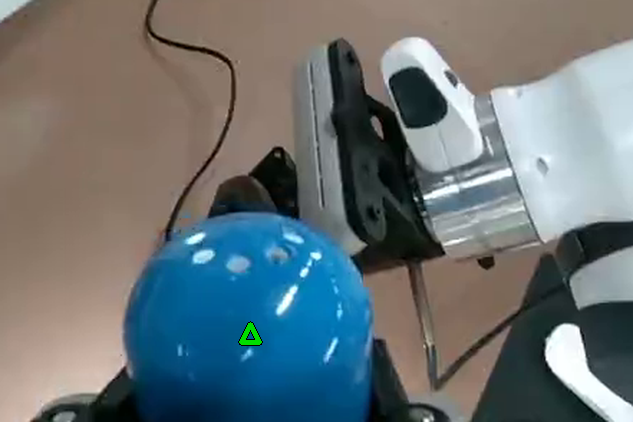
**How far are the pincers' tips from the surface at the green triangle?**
54 millimeters

